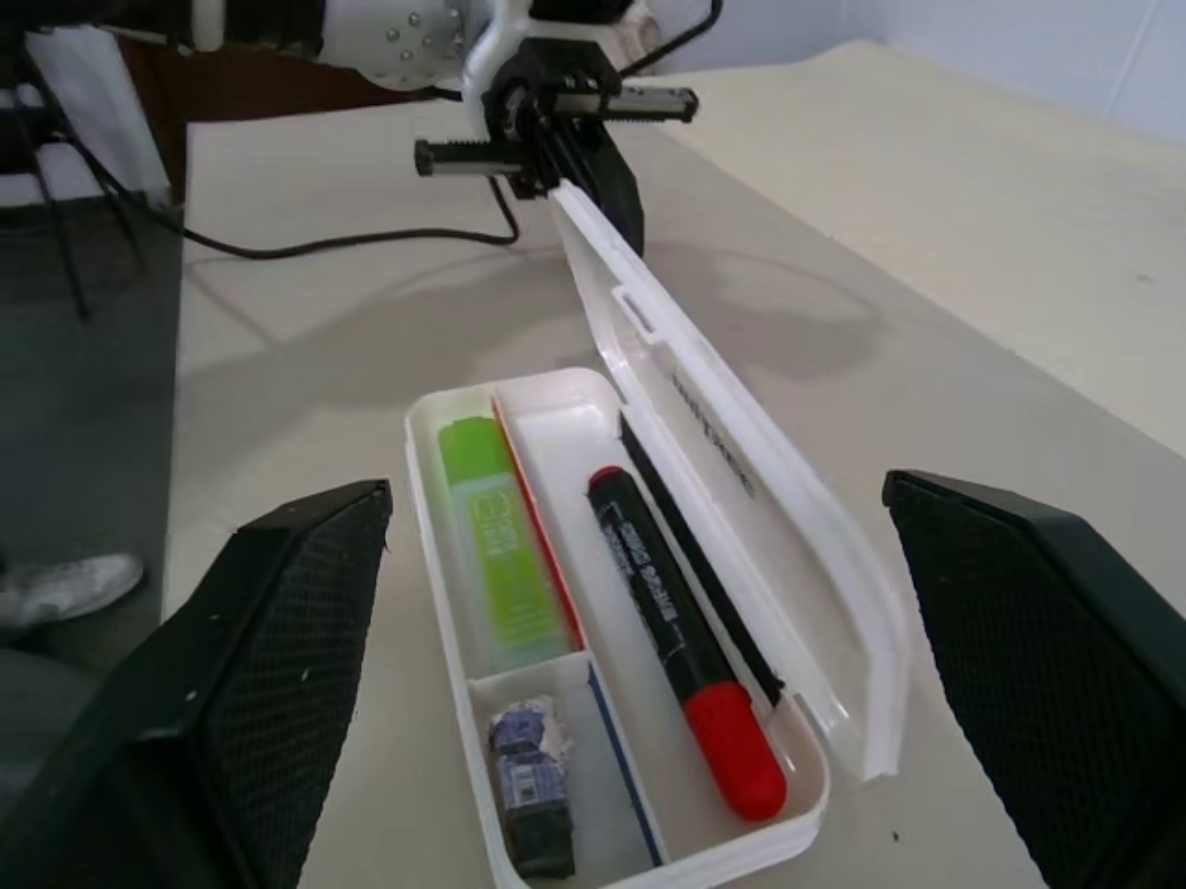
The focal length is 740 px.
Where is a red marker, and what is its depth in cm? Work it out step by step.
Position in the image: (679, 619)
Endpoints: (659, 657), (713, 632)
Apparent span = √((713 - 659)² + (657 - 632)²) = 60 px
Actual span ≈ 1.7 cm
Depth = focal length · actual span / apparent span = 740 · 1.7 / 60 = 21.0 cm
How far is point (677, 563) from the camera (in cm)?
23.7
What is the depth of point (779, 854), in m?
0.180
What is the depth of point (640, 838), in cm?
18.9
